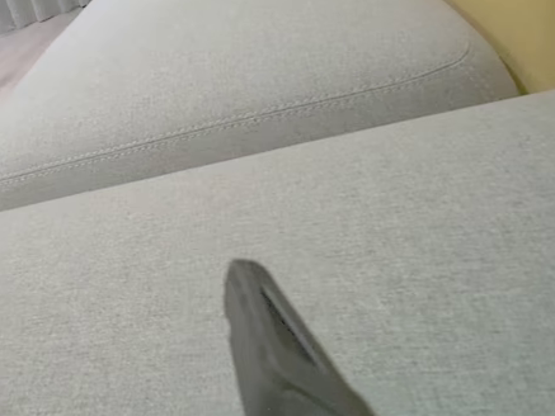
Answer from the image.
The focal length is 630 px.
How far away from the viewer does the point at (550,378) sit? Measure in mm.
~196 millimeters
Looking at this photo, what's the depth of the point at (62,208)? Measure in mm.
~383 millimeters
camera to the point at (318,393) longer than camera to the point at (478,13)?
no
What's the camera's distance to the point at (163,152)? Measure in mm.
~561 millimeters
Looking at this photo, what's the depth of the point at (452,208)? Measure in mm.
~280 millimeters
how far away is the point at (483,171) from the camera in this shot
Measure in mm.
~305 millimeters
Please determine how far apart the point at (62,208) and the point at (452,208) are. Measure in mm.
~226 millimeters
